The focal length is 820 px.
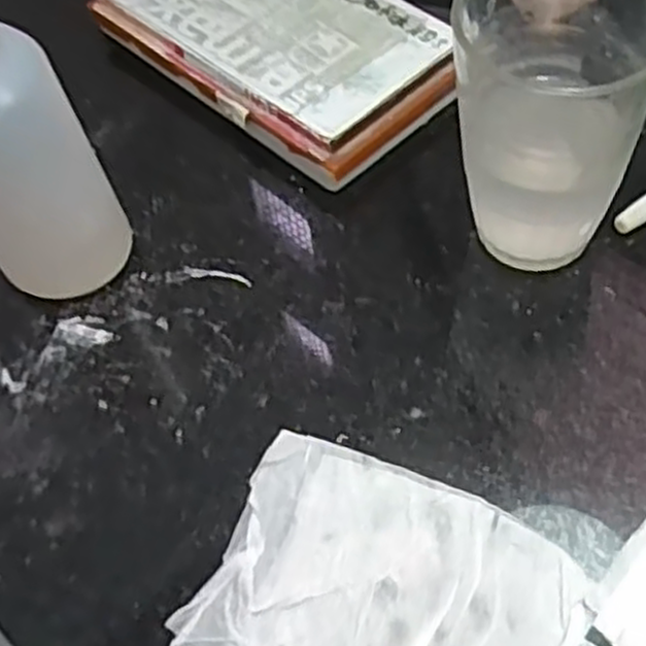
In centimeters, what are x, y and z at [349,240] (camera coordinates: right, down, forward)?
(1.2, -3.2, 32.7)

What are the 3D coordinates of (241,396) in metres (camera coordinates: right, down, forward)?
(-0.027, 0.026, 0.291)

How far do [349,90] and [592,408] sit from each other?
0.163m

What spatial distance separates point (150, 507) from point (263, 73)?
0.183 meters

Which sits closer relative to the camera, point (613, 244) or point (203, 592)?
point (203, 592)

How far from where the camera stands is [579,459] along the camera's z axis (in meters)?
0.261

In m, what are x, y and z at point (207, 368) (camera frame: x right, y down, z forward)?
(-0.039, 0.017, 0.299)

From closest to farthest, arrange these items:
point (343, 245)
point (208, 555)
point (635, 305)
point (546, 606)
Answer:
point (546, 606), point (208, 555), point (635, 305), point (343, 245)

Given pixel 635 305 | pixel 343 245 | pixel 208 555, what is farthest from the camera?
pixel 343 245

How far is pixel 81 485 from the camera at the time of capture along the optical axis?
10.98 inches

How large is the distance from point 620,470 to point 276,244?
15.7 centimetres

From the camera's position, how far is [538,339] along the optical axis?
0.290 meters

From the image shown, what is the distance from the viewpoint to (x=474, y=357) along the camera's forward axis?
0.288 m

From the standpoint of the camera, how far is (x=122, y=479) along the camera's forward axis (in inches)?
10.96

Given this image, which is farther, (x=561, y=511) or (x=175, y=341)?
(x=175, y=341)

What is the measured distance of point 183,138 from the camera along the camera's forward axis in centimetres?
37.1

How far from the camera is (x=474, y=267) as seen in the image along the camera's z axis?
31.0cm

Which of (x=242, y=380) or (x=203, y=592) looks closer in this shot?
(x=203, y=592)

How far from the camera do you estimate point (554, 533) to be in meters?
0.248

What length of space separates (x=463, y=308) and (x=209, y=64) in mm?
152

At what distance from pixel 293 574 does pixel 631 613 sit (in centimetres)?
10.2

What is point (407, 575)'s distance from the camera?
24.7 centimetres

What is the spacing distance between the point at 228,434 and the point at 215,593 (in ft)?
0.179
